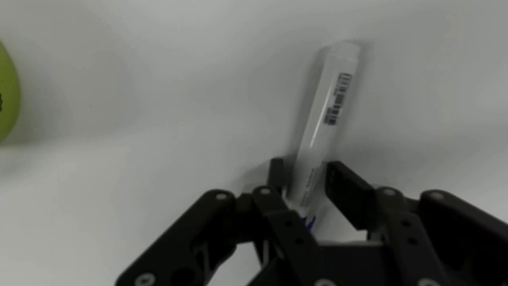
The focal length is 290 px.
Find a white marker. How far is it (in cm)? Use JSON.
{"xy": [341, 62], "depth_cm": 13.9}
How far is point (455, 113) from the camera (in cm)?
15.6
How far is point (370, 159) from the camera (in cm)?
16.7
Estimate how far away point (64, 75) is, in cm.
15.5
